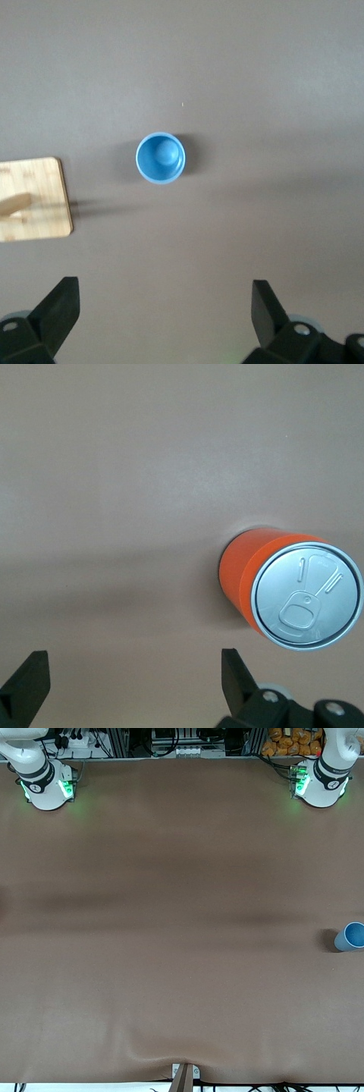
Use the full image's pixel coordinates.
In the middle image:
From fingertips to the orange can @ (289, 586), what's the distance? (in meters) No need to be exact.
0.34
